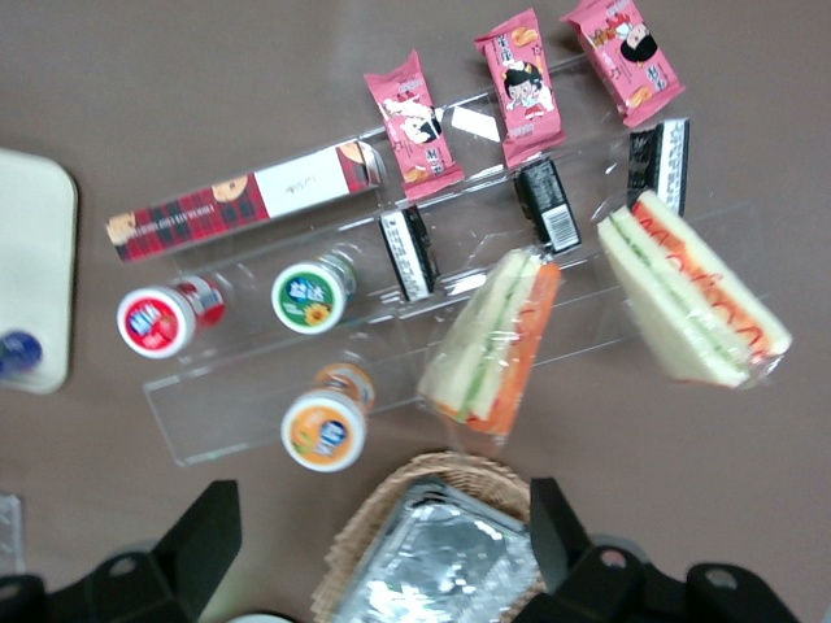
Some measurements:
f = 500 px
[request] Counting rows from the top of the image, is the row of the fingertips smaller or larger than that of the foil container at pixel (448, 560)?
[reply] smaller
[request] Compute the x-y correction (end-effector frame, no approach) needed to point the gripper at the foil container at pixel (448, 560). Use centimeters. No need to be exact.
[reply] right by 4 centimeters and down by 26 centimeters
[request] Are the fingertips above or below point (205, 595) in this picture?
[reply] above
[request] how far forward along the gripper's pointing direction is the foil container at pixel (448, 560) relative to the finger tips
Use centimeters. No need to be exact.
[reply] 36 centimeters
